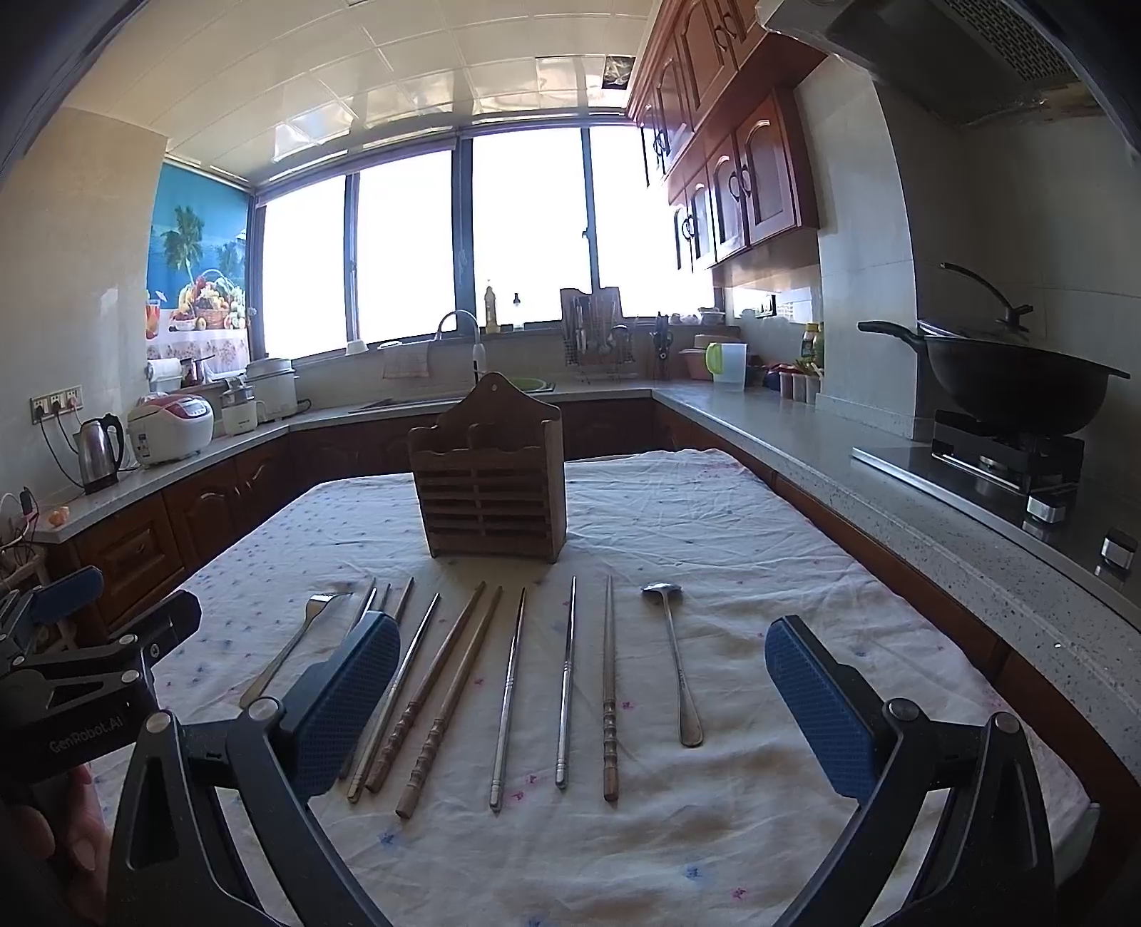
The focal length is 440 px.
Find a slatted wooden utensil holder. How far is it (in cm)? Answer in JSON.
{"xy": [489, 461], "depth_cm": 41.3}
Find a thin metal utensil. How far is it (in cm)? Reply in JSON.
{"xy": [513, 658], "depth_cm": 29.0}
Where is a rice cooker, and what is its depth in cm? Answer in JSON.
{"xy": [271, 378], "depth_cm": 163.9}
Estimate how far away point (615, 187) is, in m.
1.908
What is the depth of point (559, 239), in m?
1.989
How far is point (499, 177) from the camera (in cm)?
186.7
